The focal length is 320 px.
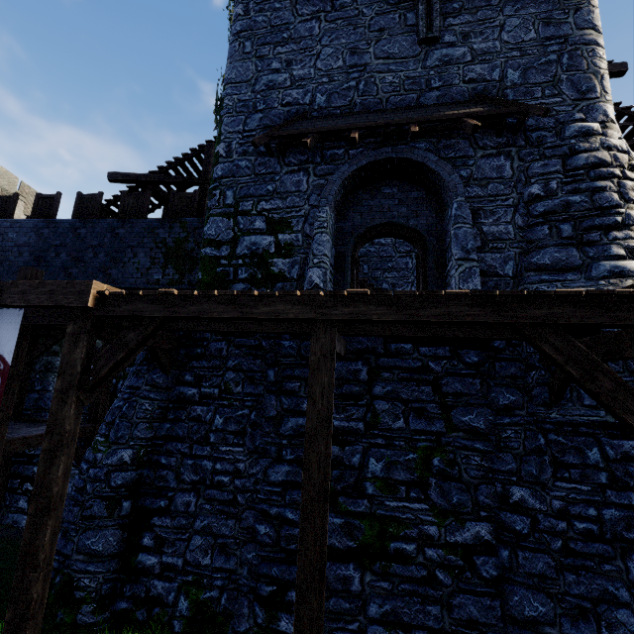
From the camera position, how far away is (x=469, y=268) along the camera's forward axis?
22.0 ft

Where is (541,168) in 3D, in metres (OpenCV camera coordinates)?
(4.87, -3.22, 6.88)

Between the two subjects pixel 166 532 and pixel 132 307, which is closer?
pixel 132 307

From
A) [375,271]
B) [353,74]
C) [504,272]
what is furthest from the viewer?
[375,271]

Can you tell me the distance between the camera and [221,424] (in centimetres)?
658

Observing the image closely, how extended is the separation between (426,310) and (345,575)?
15.1ft

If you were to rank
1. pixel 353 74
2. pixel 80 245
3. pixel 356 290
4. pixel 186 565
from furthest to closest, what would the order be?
pixel 80 245 > pixel 353 74 > pixel 186 565 > pixel 356 290

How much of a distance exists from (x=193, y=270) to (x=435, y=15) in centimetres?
986

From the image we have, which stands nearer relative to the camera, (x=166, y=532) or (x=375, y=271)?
(x=166, y=532)

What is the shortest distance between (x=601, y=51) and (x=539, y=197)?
4125 millimetres

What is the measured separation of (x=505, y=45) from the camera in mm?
7809

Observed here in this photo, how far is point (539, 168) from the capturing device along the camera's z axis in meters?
6.89

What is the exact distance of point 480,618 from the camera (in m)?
4.83

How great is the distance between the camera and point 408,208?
8.34 m

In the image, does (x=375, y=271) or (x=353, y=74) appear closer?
(x=353, y=74)

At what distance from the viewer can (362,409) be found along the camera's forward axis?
20.3ft

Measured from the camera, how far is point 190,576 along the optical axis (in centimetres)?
566

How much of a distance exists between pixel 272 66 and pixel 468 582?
1268 cm

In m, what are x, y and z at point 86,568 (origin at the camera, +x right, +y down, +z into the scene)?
(-4.11, 4.48, 5.66)

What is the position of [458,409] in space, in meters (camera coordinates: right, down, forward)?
(2.66, 1.75, 5.98)

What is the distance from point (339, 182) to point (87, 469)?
8.32 metres

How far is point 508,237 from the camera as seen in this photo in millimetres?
6863

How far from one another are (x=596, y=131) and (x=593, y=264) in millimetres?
3139
